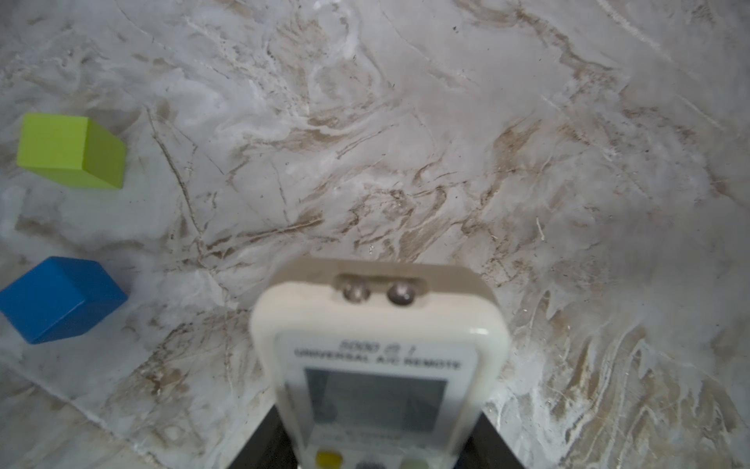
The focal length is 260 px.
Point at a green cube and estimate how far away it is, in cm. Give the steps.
Location: (68, 149)
Endpoints: (68, 185), (76, 116)
Size in the image = √((76 − 68)² + (185 − 116)²) = 69 px
Physical size ≈ 3.8 cm
Distance = focal length × physical size / size in the image = 260 × 3.8 / 69 = 14.3 cm
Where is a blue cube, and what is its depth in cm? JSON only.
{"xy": [63, 297], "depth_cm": 13.4}
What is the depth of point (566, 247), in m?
0.222
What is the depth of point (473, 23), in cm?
24.0
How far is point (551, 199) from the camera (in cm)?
22.6
